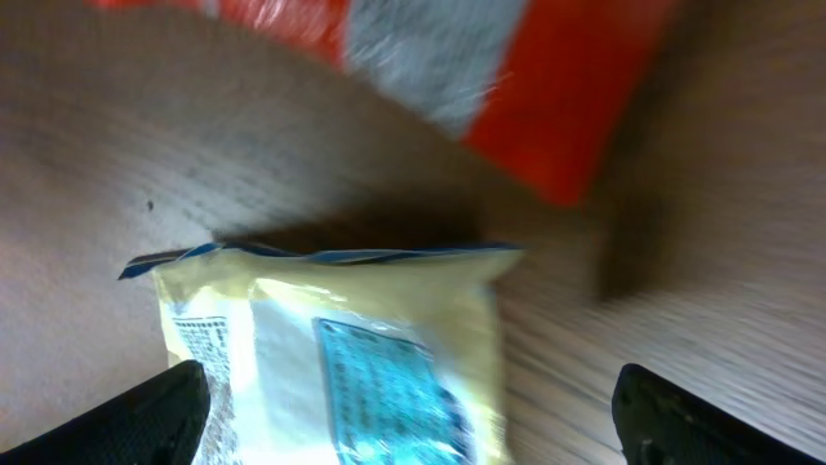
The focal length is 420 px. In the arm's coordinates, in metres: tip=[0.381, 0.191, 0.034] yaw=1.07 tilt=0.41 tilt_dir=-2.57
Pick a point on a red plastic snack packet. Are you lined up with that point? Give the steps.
Red plastic snack packet: pixel (518, 71)
Going straight down, the gripper lands at: (425, 359)
Offset right in the picture ≈ 0.018 m
Offset up in the picture ≈ 0.068 m
Picture right, in the arm's axes = (cos(yaw), sin(yaw)) = (cos(1.07), sin(1.07)) = (0.480, 0.877)
Picture up, in the arm's axes = (-sin(yaw), cos(yaw)) = (-0.877, 0.480)
Move = offset right * picture right + offset up * picture up = 0.018 * (0.480, 0.877) + 0.068 * (-0.877, 0.480) = (-0.051, 0.048) m
Goal = tip + move = (0.381, 0.191) + (-0.051, 0.048) = (0.330, 0.239) m
Length of the move = sqrt((-0.051)^2 + 0.048^2) = 0.070 m
Lined up (within 0.02 m)? 0.070 >= 0.02, so no
